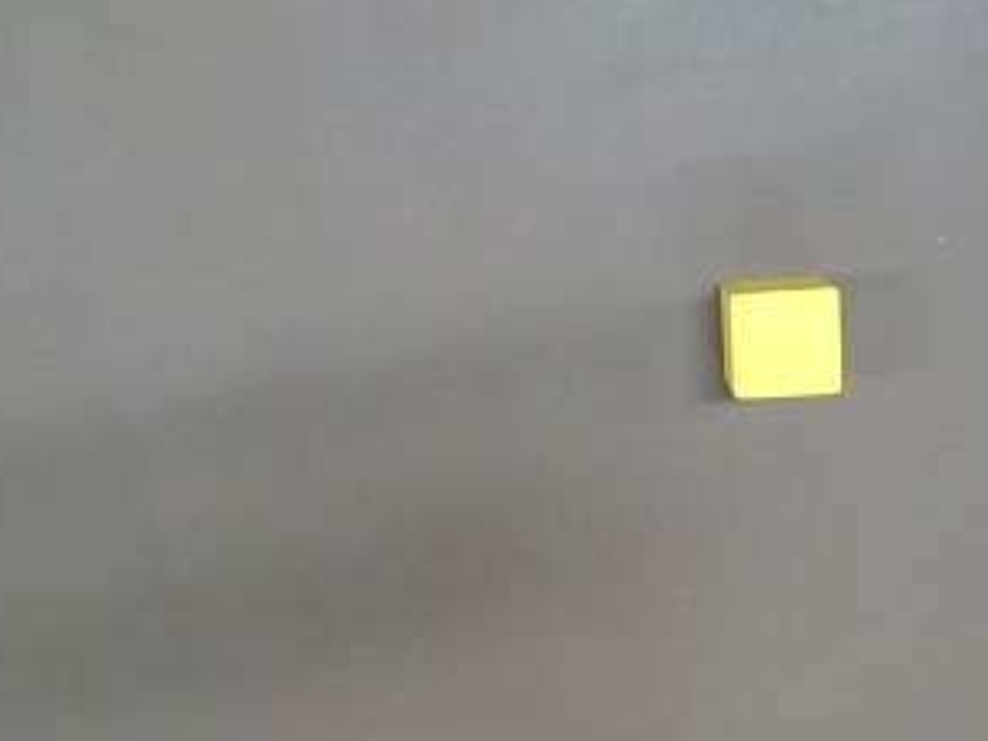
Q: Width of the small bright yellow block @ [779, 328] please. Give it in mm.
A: 51
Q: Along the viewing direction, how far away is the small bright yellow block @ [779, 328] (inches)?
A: 23.2
